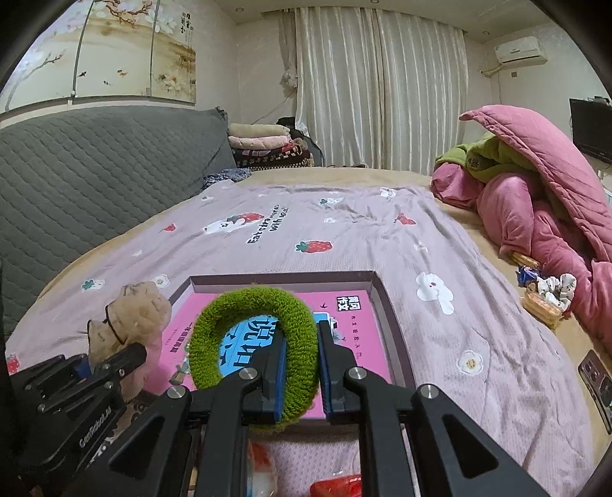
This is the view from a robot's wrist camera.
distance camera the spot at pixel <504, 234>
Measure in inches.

16.0 in

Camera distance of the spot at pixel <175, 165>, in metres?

1.029 m

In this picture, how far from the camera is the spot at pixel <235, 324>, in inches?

4.8 in

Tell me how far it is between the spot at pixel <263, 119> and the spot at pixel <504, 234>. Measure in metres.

2.716 m

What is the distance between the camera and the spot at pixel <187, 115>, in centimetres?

112.4 cm

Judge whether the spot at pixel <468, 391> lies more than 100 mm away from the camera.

Yes

